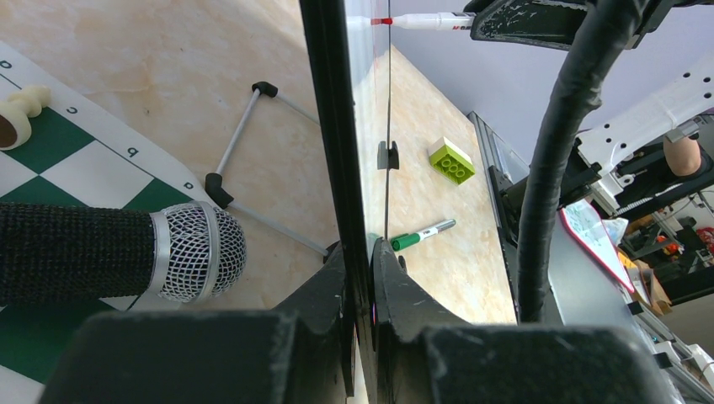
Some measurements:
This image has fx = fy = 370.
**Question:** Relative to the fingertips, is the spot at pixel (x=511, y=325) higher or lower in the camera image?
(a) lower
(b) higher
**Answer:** a

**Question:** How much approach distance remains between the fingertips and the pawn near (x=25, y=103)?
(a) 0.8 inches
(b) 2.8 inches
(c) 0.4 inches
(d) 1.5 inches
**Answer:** b

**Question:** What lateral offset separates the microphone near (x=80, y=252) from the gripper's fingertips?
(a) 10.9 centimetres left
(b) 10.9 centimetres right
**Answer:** a

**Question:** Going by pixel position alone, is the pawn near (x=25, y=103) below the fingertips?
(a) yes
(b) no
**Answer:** b

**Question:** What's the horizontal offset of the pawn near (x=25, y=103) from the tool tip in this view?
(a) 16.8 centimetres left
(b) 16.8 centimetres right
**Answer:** a

